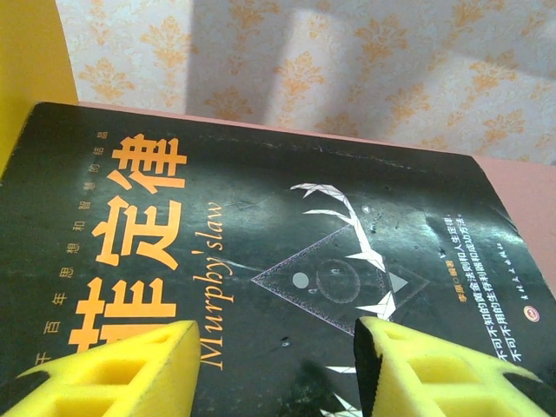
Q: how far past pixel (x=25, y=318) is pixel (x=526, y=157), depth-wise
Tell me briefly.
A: About 15.6 inches further away.
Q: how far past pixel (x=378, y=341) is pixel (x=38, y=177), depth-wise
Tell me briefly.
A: About 1.7 inches further away.
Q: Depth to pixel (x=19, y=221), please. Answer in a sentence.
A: It's 4.3 inches away.
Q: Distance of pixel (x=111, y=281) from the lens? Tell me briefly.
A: Roughly 4.1 inches from the viewpoint.
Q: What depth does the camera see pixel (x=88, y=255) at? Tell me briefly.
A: Roughly 4.2 inches.
